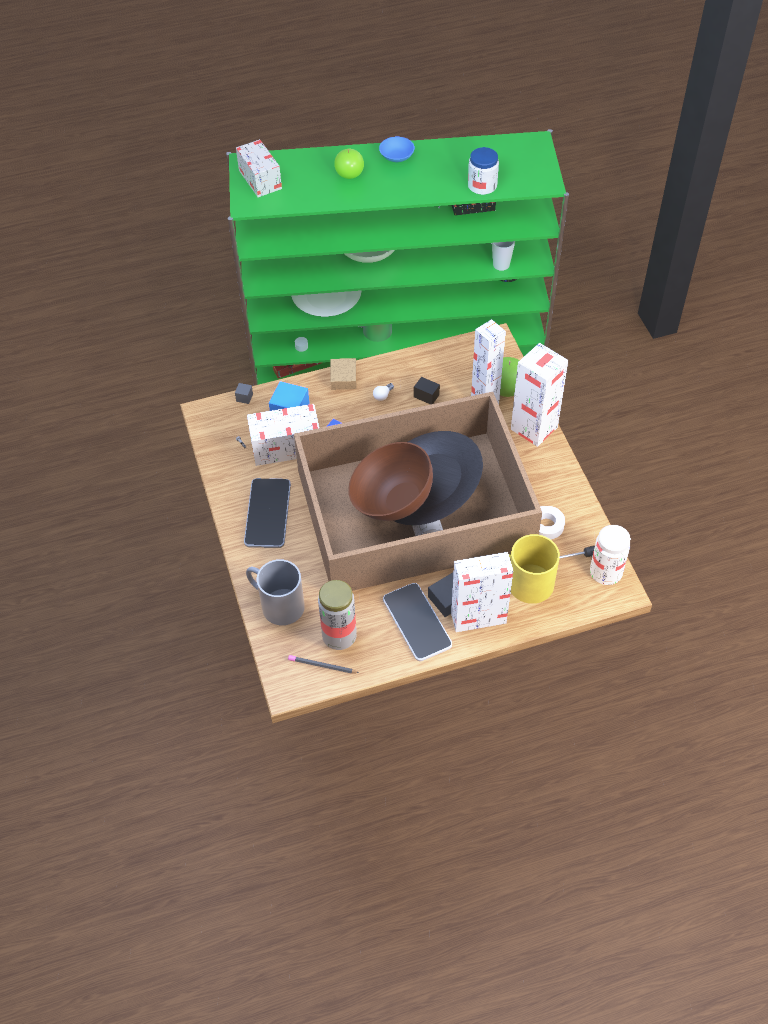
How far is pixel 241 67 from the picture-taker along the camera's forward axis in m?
4.66

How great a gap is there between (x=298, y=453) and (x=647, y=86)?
2.89m

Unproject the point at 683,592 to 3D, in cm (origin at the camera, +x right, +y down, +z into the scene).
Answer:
(80.4, 21.6, 329.7)

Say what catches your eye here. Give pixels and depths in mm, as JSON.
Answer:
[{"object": "box", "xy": [481, 591], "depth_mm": 2134}, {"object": "block", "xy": [243, 393], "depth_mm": 2536}]

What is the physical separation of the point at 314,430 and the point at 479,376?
357 millimetres

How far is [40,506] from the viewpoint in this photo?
11.466 feet

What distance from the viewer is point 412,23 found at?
15.761 feet

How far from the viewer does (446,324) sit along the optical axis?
12.051ft

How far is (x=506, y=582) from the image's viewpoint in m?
2.12

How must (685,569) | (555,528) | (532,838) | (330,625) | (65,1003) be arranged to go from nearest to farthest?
(330,625), (555,528), (65,1003), (532,838), (685,569)

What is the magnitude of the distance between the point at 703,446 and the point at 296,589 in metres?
1.80

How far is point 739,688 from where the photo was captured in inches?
123.28

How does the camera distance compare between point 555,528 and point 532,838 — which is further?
point 532,838

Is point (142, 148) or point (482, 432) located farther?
point (142, 148)

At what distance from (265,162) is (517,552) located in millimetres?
1419

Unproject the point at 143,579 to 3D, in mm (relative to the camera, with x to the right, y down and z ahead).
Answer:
(-656, 184, 3348)

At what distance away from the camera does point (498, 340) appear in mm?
2368

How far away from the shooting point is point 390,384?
8.376ft
